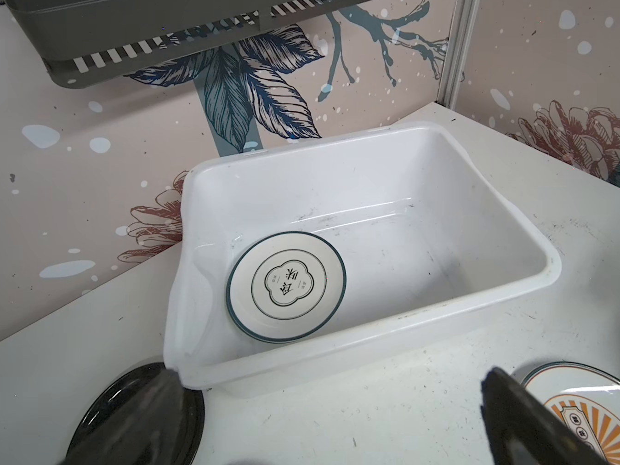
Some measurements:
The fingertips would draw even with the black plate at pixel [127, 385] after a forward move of 195 mm.
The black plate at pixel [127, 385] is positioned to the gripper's left.
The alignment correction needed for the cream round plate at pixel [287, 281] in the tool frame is 62 mm to the left and 233 mm down.
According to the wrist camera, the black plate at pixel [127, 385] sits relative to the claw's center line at 276 mm down.
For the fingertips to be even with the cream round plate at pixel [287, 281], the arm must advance 327 mm.
